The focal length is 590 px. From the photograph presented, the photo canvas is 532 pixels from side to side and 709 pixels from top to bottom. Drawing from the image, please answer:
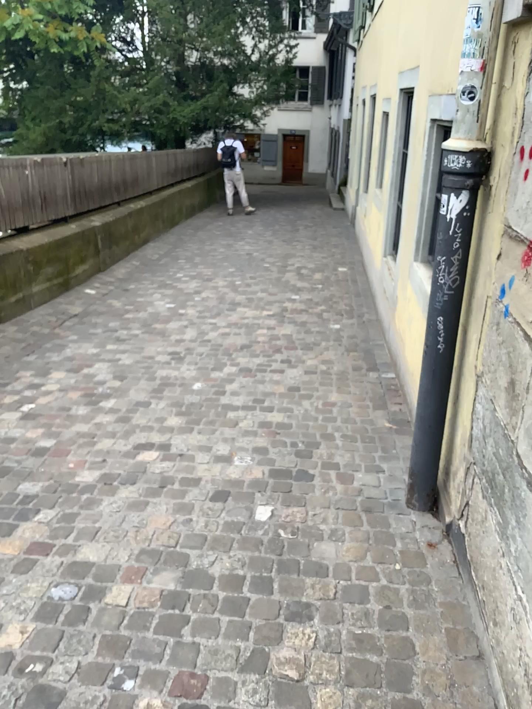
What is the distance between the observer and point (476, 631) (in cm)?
176

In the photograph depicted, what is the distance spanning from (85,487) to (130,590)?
0.69 meters

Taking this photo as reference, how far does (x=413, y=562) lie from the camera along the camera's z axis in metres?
2.08

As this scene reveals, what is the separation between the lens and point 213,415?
321cm

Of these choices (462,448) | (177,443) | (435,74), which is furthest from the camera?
(435,74)

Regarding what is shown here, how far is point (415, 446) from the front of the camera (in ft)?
8.18

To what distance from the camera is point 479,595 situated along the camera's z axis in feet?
5.56

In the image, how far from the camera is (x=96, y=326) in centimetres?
484

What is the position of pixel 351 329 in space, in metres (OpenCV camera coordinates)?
(0.69, -0.14, 4.70)

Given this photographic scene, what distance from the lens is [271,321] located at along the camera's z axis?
4.95m

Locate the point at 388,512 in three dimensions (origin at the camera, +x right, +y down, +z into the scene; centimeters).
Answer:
(49, 66, 235)

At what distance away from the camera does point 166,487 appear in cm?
252

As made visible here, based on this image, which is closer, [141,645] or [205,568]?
[141,645]

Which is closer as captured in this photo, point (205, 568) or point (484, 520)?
point (484, 520)

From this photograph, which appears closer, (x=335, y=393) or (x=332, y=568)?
(x=332, y=568)

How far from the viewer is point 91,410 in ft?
10.7

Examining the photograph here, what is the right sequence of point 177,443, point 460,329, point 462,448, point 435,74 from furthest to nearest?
1. point 435,74
2. point 177,443
3. point 462,448
4. point 460,329

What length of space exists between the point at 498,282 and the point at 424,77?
92.1 inches

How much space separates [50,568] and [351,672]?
107 centimetres

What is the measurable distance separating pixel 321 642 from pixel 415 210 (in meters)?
2.79

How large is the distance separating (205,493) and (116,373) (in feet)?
5.11

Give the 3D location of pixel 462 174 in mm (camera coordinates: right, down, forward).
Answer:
(624, -543, 1875)

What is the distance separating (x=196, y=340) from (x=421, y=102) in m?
2.23
